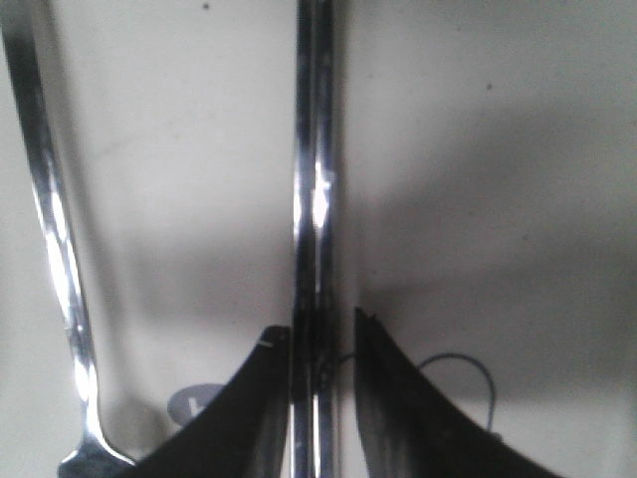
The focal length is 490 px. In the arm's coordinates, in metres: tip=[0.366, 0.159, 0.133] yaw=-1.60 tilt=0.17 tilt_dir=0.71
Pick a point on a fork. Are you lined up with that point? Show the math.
Fork: at (94, 458)
Going straight down, the gripper lands at: (331, 344)
Offset right in the image: about -0.060 m
Offset up in the image: about -0.028 m
Image right, in the arm's axes = (cos(yaw), sin(yaw)) = (cos(-1.60), sin(-1.60)) = (-0.029, -1.000)
Image up, in the arm's axes = (-sin(yaw), cos(yaw)) = (1.000, -0.029)
Move = offset right * image right + offset up * image up = -0.060 * (-0.029, -1.000) + (-0.028) * (1.000, -0.029) = (-0.026, 0.061) m
Target = tip + move = (0.366, 0.159) + (-0.026, 0.061) = (0.340, 0.220) m
Length of the move = sqrt((-0.026)^2 + 0.061^2) = 0.066 m
Lined up (within 0.02 m)? 0.066 >= 0.02, so no
